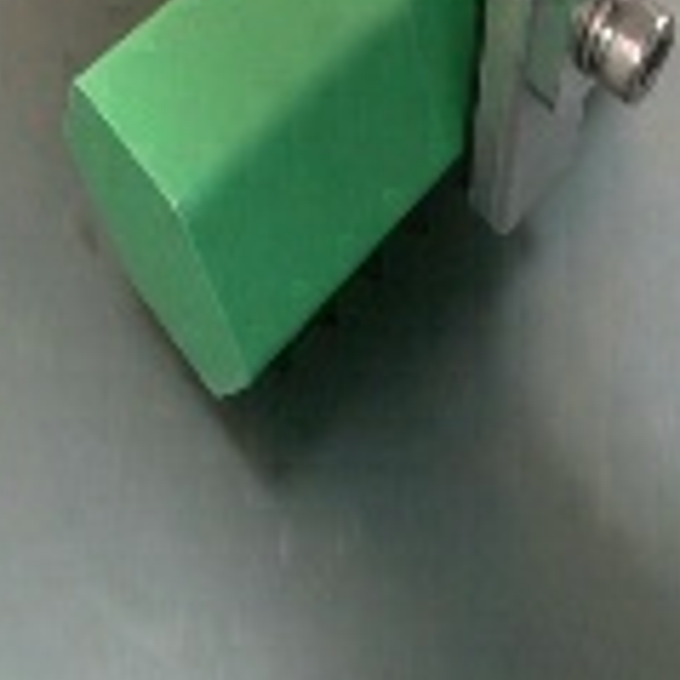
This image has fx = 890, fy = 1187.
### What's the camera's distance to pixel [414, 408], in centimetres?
14.3 centimetres

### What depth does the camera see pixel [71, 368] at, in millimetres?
147 millimetres

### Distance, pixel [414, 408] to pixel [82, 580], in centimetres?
5.3 centimetres

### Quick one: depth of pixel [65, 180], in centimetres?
16.1 centimetres

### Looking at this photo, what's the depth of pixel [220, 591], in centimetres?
13.3 centimetres

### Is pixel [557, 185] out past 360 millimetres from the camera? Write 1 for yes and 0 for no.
0

